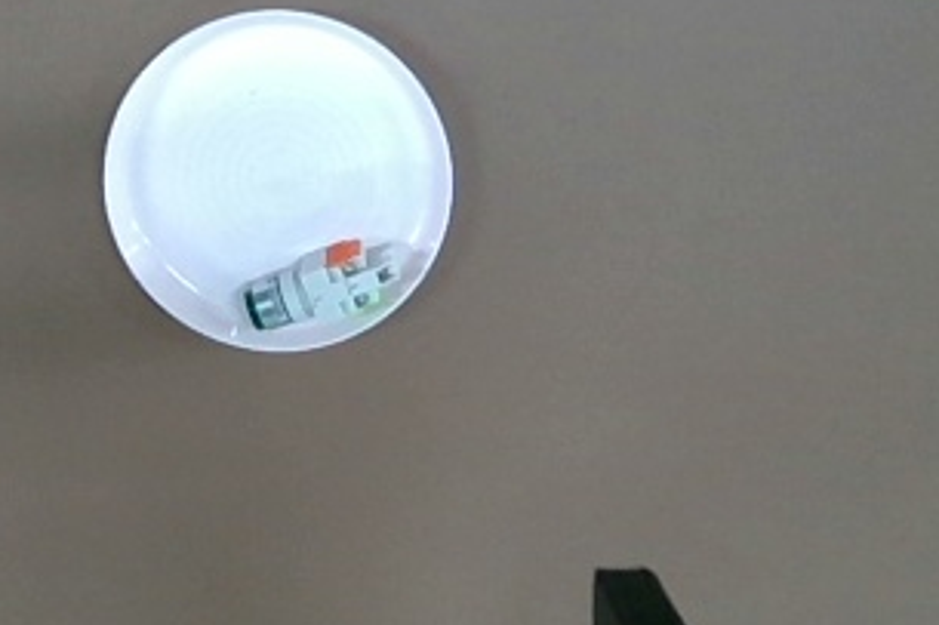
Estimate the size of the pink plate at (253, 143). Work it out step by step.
Actual size ≈ 18.6 cm
Edges: (103, 181), (454, 181)
Size in pixels = 454 - 103 = 351 px
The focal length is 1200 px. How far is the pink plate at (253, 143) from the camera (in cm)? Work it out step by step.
Depth = focal length * actual size / size in pixels = 1200 * 18.6 / 351 = 63.6 cm
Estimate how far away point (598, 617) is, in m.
0.151
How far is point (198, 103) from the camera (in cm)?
63.7
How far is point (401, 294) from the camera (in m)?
0.637
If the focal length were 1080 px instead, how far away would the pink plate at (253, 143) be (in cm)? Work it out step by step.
Depth = focal length * actual size / size in pixels = 1080 * 18.6 / 351 = 57.2 cm
